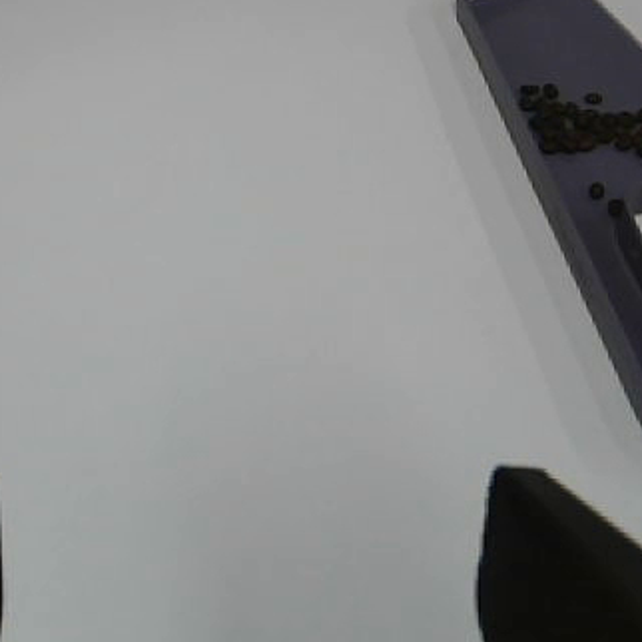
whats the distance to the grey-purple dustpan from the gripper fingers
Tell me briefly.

That's about 0.441m.

